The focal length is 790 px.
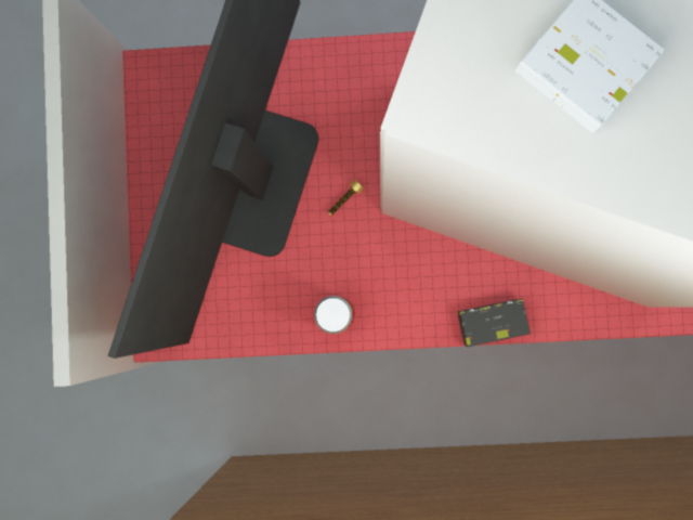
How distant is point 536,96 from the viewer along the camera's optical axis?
664 millimetres

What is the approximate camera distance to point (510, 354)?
81.40 inches

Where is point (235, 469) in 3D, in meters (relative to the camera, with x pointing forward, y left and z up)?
(1.903, 0.267, -0.504)

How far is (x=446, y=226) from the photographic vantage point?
1125 millimetres

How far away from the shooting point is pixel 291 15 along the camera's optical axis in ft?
3.800

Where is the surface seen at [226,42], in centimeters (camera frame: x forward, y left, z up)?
(88.2, 13.3, 24.2)

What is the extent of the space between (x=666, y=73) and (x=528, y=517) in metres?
0.920

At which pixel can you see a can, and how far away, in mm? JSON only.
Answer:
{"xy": [334, 314], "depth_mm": 1101}

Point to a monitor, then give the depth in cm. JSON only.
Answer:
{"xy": [219, 177], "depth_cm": 103.6}

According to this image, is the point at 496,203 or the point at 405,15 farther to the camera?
the point at 405,15

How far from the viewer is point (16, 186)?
2.149 m

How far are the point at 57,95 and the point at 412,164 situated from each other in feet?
1.684

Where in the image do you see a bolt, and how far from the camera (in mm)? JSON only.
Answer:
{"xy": [350, 193], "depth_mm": 1228}

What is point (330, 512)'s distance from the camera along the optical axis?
4.776 ft

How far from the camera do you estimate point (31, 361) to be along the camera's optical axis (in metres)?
2.120

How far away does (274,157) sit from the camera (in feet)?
4.077

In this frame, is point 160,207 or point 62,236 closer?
point 160,207

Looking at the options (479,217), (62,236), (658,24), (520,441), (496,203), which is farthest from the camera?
(520,441)

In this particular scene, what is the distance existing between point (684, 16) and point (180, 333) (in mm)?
735

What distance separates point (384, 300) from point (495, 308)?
6.74 inches

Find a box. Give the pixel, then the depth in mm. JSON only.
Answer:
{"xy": [589, 61], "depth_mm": 636}
